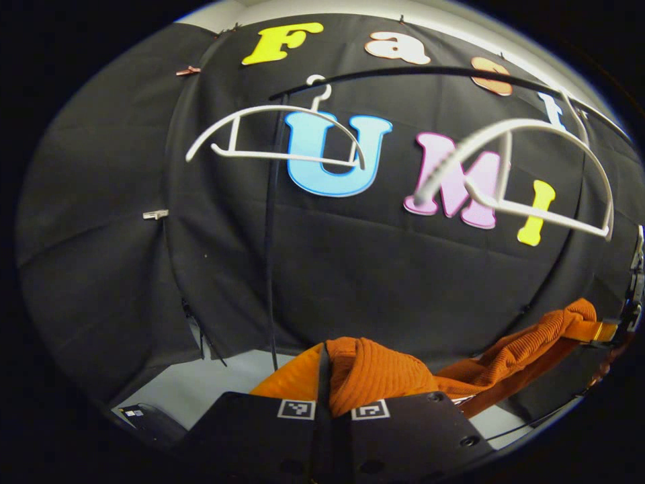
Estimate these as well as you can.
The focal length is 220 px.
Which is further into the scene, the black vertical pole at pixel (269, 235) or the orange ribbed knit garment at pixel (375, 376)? the black vertical pole
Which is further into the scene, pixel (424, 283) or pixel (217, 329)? pixel (217, 329)
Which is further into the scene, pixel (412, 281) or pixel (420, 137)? pixel (412, 281)
